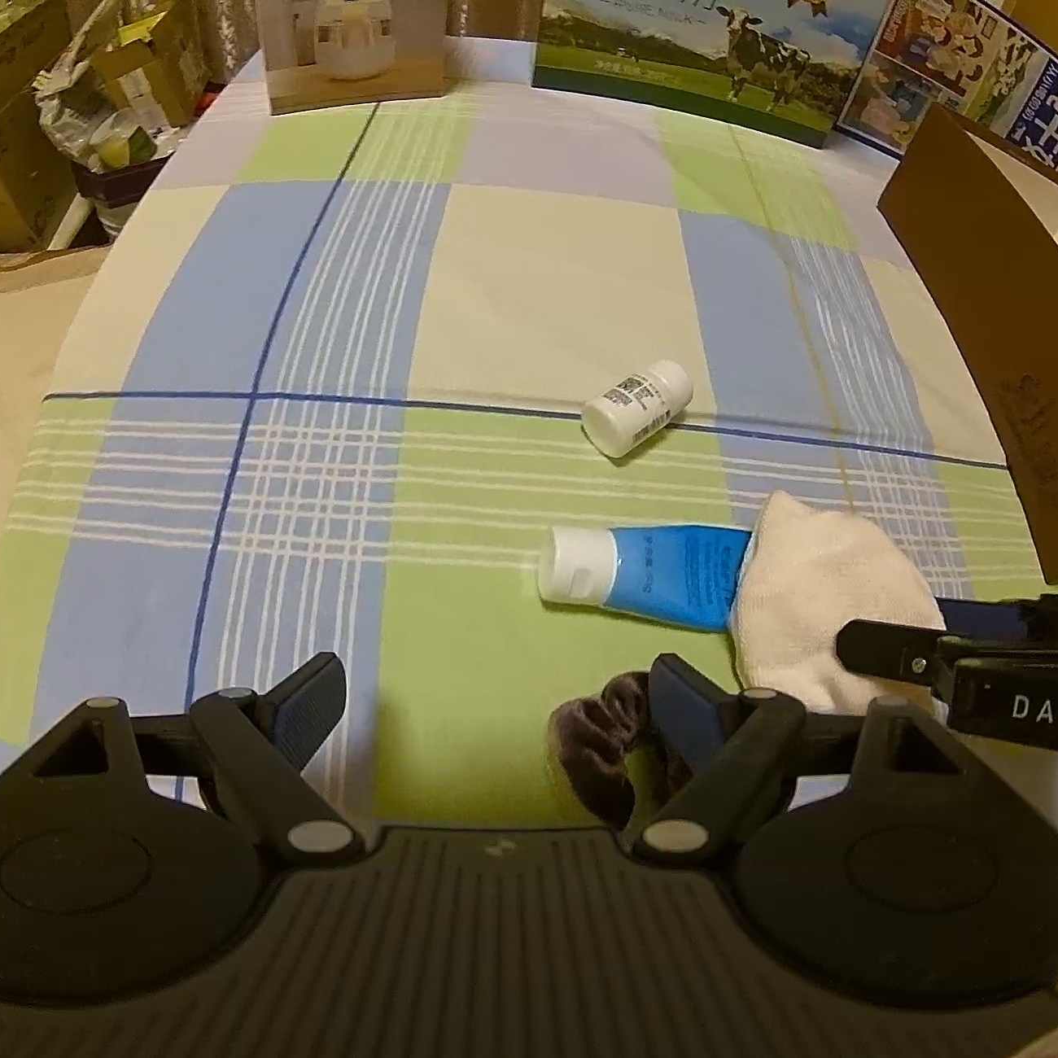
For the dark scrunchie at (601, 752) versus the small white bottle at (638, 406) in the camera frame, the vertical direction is down.
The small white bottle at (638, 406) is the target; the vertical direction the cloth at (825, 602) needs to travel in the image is up.
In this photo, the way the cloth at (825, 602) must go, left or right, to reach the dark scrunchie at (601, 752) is left.
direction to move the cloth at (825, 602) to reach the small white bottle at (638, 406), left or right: left
